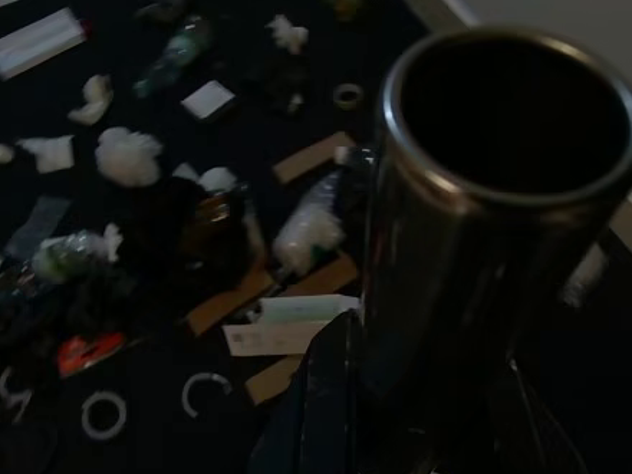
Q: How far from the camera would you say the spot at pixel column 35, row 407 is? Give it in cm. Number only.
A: 80.8
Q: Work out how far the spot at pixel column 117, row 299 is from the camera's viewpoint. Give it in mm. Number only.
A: 834
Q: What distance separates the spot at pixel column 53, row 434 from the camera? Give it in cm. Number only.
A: 78.4
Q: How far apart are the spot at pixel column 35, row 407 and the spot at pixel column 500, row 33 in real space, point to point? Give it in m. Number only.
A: 0.883
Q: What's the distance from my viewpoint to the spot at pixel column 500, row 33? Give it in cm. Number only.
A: 6.5
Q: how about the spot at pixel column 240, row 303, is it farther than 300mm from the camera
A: Yes
